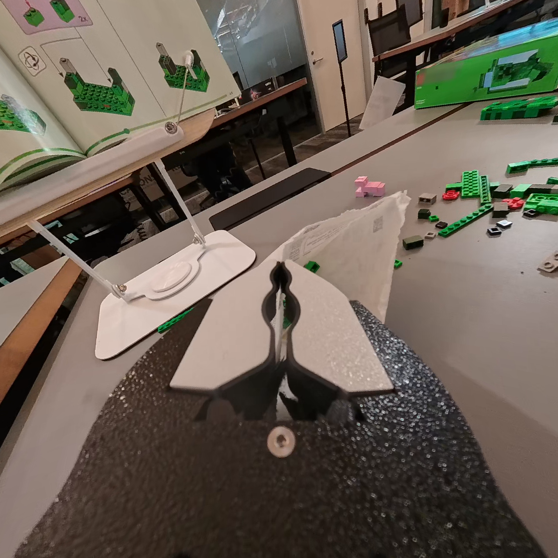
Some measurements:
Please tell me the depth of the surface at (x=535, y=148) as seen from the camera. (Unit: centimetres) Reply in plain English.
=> 29.3 centimetres from the camera.
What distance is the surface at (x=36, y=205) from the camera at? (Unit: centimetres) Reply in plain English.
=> About 21.7 centimetres.
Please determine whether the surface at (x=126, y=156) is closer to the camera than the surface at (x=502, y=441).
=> Nope.
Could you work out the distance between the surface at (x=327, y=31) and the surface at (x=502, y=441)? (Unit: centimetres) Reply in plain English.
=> I'd say 475.0 centimetres.
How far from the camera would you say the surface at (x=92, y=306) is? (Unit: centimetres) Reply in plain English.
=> It's roughly 37.6 centimetres from the lens.
